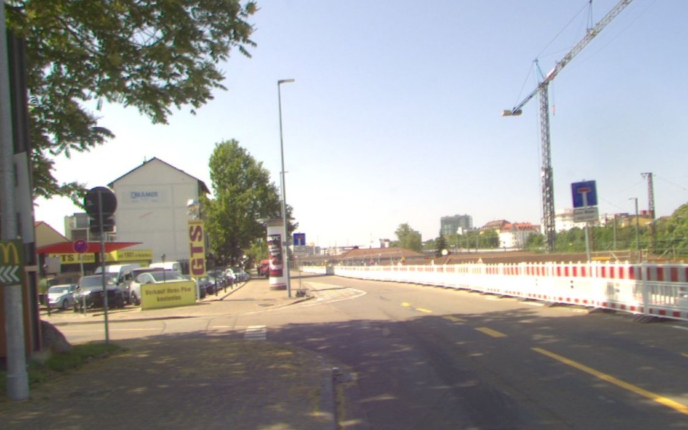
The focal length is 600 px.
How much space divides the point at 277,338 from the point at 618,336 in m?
6.95

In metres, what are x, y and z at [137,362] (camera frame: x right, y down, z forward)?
(-3.31, 2.27, 9.55)

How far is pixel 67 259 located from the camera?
53496 mm

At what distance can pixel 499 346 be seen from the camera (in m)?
9.73

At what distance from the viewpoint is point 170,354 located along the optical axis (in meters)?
10.4

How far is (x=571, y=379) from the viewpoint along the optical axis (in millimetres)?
6992

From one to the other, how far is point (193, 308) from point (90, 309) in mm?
5105

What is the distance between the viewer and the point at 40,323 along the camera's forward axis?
324 inches

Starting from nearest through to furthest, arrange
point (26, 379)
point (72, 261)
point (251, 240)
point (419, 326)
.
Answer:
point (26, 379)
point (419, 326)
point (72, 261)
point (251, 240)

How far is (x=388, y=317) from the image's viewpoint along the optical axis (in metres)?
16.6

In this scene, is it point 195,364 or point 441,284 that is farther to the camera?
point 441,284

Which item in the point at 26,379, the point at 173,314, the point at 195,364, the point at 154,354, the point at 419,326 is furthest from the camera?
the point at 173,314

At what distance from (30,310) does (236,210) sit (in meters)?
66.4

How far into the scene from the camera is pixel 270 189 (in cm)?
7733

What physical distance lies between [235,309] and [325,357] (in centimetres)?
1604

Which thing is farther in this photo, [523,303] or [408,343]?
[523,303]

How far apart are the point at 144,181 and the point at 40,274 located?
70.1m

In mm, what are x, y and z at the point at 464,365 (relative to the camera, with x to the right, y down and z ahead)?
(1727, 2056, 8475)

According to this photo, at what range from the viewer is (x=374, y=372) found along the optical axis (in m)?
8.64

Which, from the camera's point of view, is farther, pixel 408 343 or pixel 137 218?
pixel 137 218

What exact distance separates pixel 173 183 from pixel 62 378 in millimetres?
69968

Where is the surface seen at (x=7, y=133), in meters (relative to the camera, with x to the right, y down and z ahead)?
(-3.79, -0.88, 6.90)

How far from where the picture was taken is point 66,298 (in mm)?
34477
